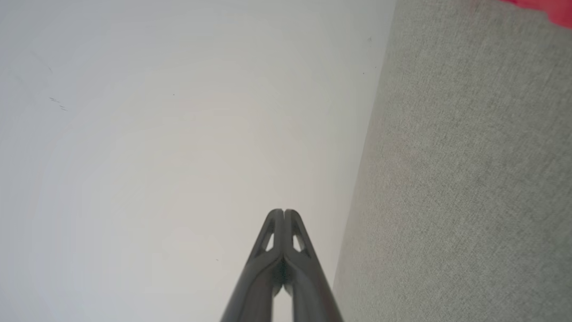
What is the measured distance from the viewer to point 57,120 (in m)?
0.515

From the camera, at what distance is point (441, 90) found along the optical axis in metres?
0.201

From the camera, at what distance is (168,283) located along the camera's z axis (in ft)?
2.291

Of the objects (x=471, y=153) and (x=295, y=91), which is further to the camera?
(x=295, y=91)

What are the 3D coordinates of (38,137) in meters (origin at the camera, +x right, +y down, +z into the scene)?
(-0.505, -0.049, 0.518)

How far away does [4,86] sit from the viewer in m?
0.472

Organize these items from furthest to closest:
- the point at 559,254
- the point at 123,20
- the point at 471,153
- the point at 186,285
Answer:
the point at 186,285 → the point at 123,20 → the point at 471,153 → the point at 559,254

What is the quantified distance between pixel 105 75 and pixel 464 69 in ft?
1.888

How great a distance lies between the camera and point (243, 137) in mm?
560

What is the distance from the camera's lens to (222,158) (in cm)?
57.6

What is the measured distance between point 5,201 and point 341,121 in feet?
2.490

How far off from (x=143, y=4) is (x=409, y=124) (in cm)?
49.2

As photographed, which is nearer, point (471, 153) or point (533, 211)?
point (533, 211)

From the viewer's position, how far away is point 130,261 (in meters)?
0.655

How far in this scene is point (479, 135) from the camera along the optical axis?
0.536 ft

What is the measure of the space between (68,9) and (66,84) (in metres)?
0.133

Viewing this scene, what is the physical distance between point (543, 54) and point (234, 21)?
0.491 m

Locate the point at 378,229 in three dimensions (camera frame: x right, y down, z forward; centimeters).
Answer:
(11.0, 8.1, 31.4)

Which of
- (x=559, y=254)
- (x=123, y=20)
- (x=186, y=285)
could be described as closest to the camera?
(x=559, y=254)

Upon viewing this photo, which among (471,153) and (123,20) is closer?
(471,153)

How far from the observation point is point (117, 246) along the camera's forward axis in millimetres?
634

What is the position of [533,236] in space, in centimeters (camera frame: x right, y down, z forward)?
(12.2, 3.7, 12.7)

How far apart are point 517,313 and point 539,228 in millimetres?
49
